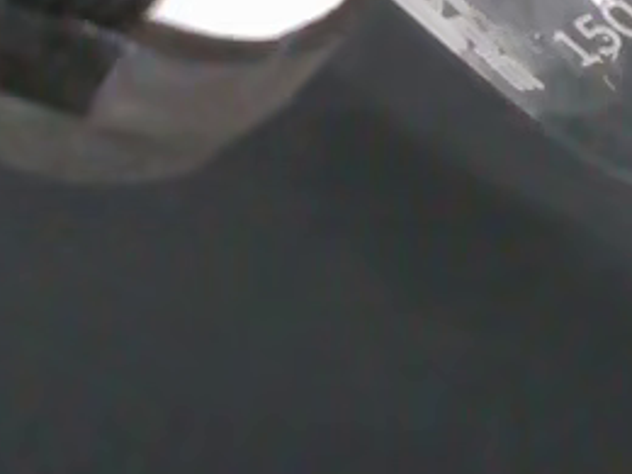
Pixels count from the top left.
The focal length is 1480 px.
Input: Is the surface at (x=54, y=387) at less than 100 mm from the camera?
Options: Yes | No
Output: No
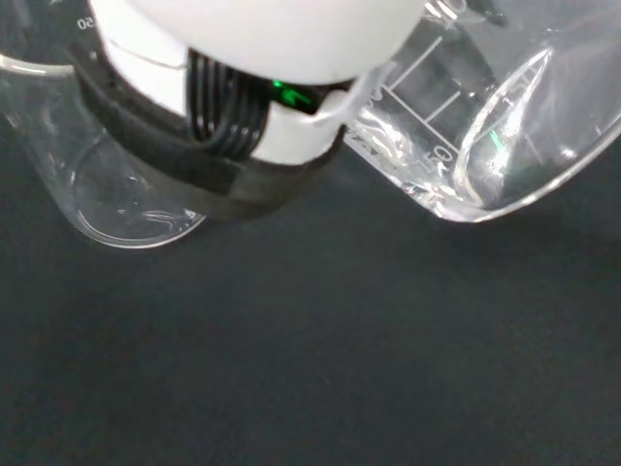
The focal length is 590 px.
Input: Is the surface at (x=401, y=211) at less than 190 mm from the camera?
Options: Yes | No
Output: No
